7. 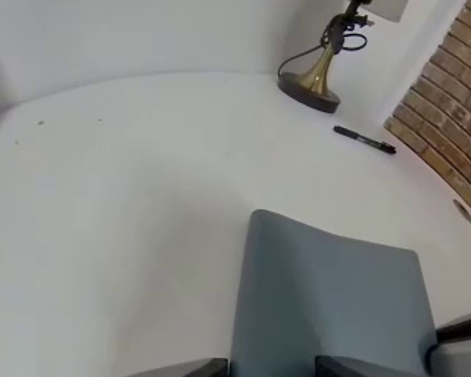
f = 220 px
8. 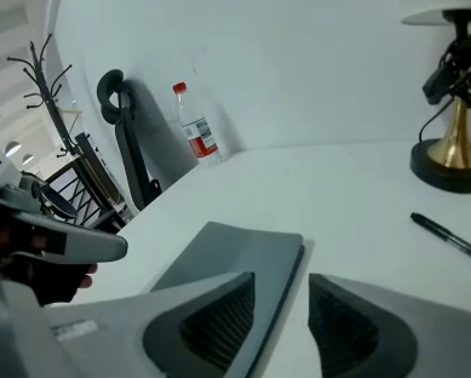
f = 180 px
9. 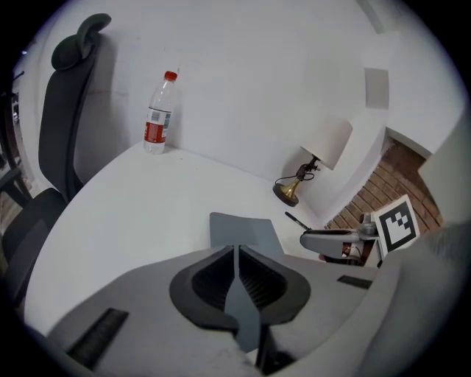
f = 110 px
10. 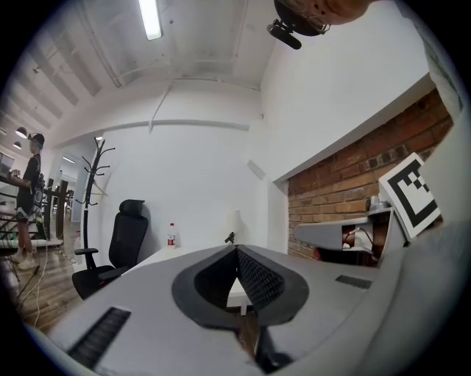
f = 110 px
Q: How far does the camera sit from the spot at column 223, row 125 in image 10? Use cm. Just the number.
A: 130.3
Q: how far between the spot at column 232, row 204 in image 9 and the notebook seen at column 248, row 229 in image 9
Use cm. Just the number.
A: 8.0
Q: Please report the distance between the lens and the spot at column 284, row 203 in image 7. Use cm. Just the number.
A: 18.8
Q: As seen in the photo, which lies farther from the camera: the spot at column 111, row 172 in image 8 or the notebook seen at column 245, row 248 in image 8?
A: spot at column 111, row 172 in image 8
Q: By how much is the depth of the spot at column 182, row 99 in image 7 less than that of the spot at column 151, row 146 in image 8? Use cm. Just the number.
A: 57.9
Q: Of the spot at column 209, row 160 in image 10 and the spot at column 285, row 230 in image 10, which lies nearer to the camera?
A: spot at column 285, row 230 in image 10
